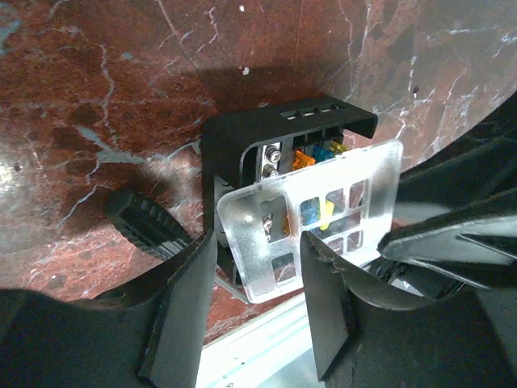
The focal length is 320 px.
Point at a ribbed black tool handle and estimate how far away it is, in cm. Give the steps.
Position in the image: (145, 221)
Edges: (130, 241), (161, 206)
Size in the image = √((161 - 130)² + (241 - 206)²) = 47 px
True size ≈ 2.0 cm
Depth = focal length × true size / size in the image = 320 × 2.0 / 47 = 13.6 cm
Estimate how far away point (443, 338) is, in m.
0.040
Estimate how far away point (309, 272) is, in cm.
12.1
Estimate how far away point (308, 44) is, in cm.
15.4
